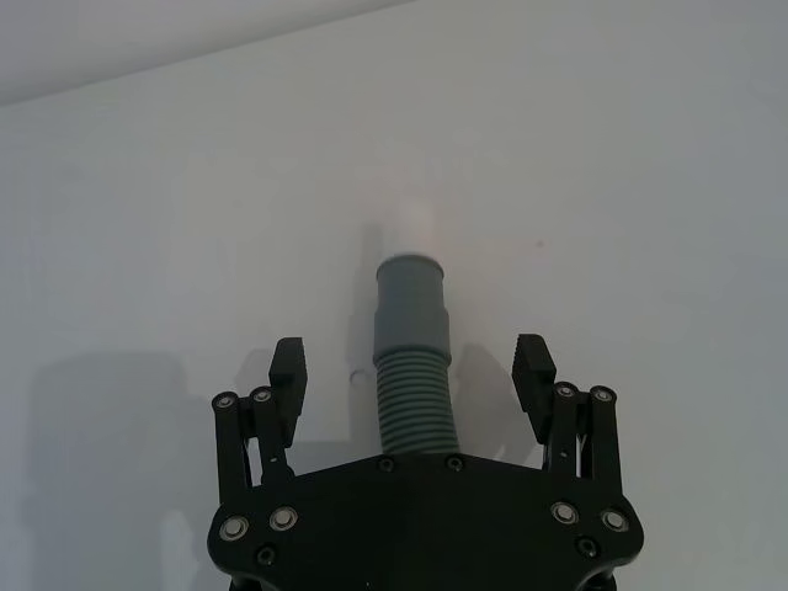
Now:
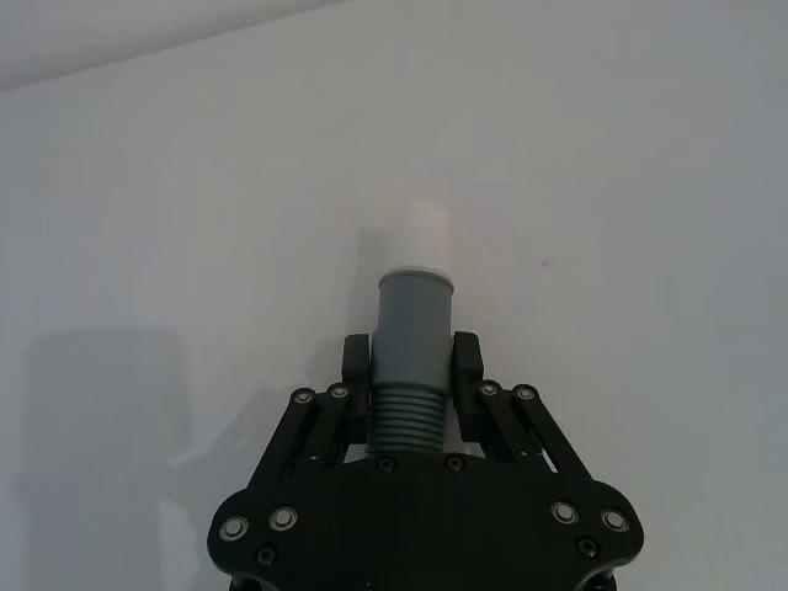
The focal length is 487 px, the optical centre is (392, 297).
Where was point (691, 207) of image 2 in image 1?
[670, 196]
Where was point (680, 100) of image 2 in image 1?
[661, 104]
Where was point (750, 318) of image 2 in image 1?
[721, 291]
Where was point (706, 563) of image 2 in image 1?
[678, 497]
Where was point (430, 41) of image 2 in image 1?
[436, 53]
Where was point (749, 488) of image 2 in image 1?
[718, 435]
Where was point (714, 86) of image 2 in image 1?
[692, 92]
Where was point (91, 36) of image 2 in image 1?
[134, 50]
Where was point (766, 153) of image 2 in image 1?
[738, 149]
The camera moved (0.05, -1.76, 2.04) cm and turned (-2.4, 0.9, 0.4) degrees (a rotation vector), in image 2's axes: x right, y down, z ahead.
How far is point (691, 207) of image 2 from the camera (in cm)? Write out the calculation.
Match in image 1: (670, 196)
Lens distortion: small
Without the rotation = (670, 196) rotated by (2.4, -0.9, -0.4) degrees = (662, 174)
Shift in y = 174 − 207 = -33 px
Pixels from centre = 174 − 297 = -123 px
Depth = (focal length × move down − pixels from centre × move ahead) / shift = (487 × (-1.76) − (-123) × 2.04) / (-33) = (-857.12 − (-250.92)) / (-33) = -606.2 / (-33) = 18.4 cm
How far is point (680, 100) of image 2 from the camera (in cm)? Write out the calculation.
Match in image 1: (661, 104)
Lens distortion: small
Without the rotation = (661, 104) rotated by (2.4, -0.9, -0.4) degrees = (654, 80)
Shift in x = 654 − 680 = -26 px
Pixels from centre = 654 − 392 = 262 px
Depth = (focal length × move right − pixels from centre × move ahead) / shift = (487 × 0.05 − 262 × 2.04) / (-26) = (24.35 − 534.48) / (-26) = -510.13 / (-26) = 19.6 cm
